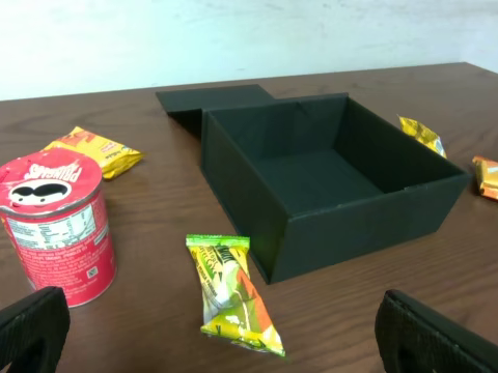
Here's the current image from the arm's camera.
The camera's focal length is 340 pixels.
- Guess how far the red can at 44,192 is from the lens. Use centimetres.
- I'd estimate 22 centimetres.
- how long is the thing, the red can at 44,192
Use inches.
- About 5 inches, I think.
